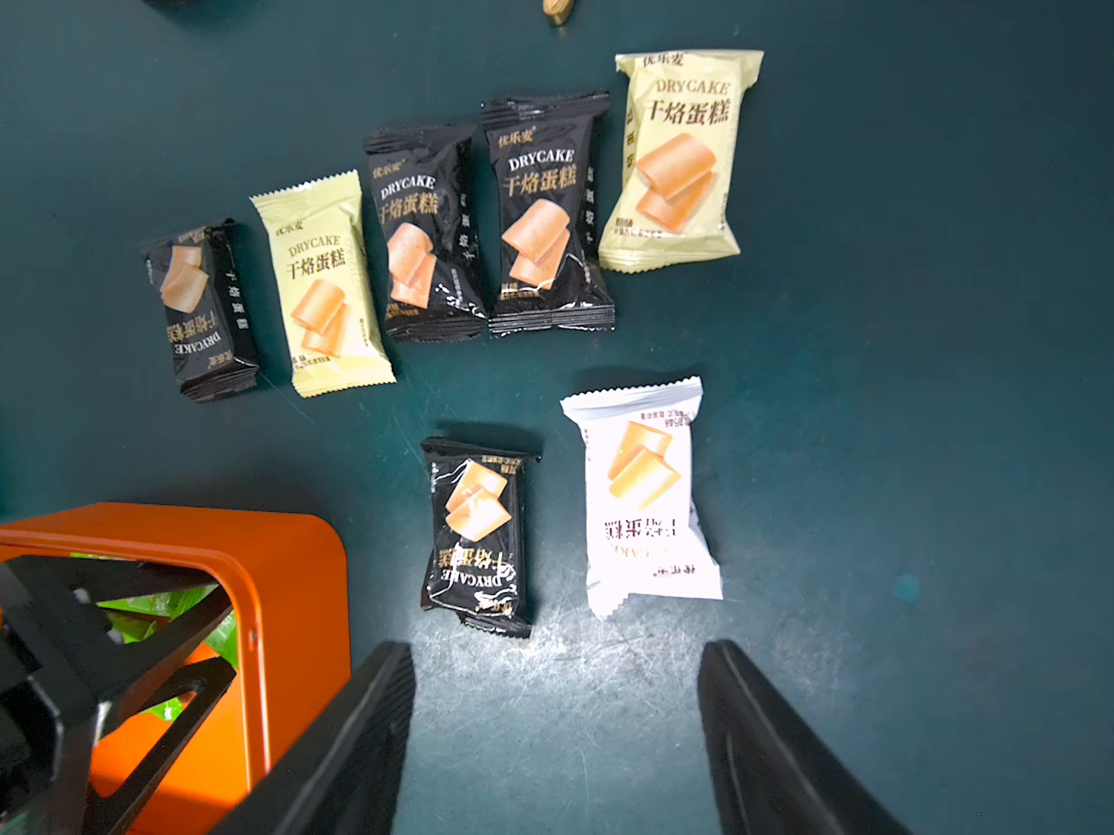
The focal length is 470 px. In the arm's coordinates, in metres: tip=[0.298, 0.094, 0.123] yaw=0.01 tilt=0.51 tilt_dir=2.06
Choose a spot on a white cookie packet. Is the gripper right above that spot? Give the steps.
White cookie packet: at (649, 554)
Where the gripper would land: (597, 540)
Offset right in the picture ≈ 0.021 m
Offset up in the picture ≈ -0.004 m
Picture right, in the arm's axes = (cos(yaw), sin(yaw)) = (cos(0.01), sin(0.01)) = (1.000, 0.010)
Picture up, in the arm's axes = (-sin(yaw), cos(yaw)) = (-0.010, 1.000)
Move = offset right · picture right + offset up · picture up = 0.021 · (1.000, 0.010) + (-0.004) · (-0.010, 1.000) = (0.021, -0.004) m
Goal = tip + move = (0.298, 0.094) + (0.021, -0.004) = (0.319, 0.090) m
Distance to move = √(0.021² + (-0.004)²) = 0.021 m
Lined up (within 0.02 m)? 0.021 ≥ 0.02, so no
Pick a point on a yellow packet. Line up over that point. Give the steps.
Yellow packet: at (310, 216)
Where the gripper would land: (597, 540)
Offset right in the picture ≈ -0.137 m
Offset up in the picture ≈ 0.135 m
Picture right, in the arm's axes = (cos(yaw), sin(yaw)) = (cos(0.01), sin(0.01)) = (1.000, 0.010)
Picture up, in the arm's axes = (-sin(yaw), cos(yaw)) = (-0.010, 1.000)
Move = offset right · picture right + offset up · picture up = -0.137 · (1.000, 0.010) + 0.135 · (-0.010, 1.000) = (-0.138, 0.134) m
Goal = tip + move = (0.298, 0.094) + (-0.138, 0.134) = (0.160, 0.228) m
Distance to move = √((-0.138)² + 0.134²) = 0.192 m
Lined up to begin with (within 0.02 m)? 0.192 ≥ 0.02, so no
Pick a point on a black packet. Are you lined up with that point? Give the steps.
Black packet: at (542, 131)
Where the gripper would land: (597, 540)
Offset right in the picture ≈ -0.023 m
Offset up in the picture ≈ 0.156 m
Picture right, in the arm's axes = (cos(yaw), sin(yaw)) = (cos(0.01), sin(0.01)) = (1.000, 0.010)
Picture up, in the arm's axes = (-sin(yaw), cos(yaw)) = (-0.010, 1.000)
Move = offset right · picture right + offset up · picture up = -0.023 · (1.000, 0.010) + 0.156 · (-0.010, 1.000) = (-0.025, 0.156) m
Goal = tip + move = (0.298, 0.094) + (-0.025, 0.156) = (0.273, 0.250) m
Distance to move = √((-0.025)² + 0.156²) = 0.158 m
Lined up (within 0.02 m)? 0.158 ≥ 0.02, so no
